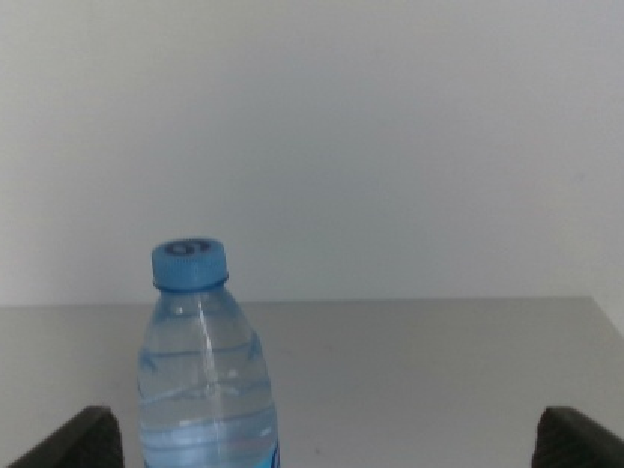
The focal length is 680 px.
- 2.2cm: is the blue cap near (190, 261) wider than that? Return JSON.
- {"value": true}
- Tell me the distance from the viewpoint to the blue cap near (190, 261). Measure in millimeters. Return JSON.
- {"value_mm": 301}
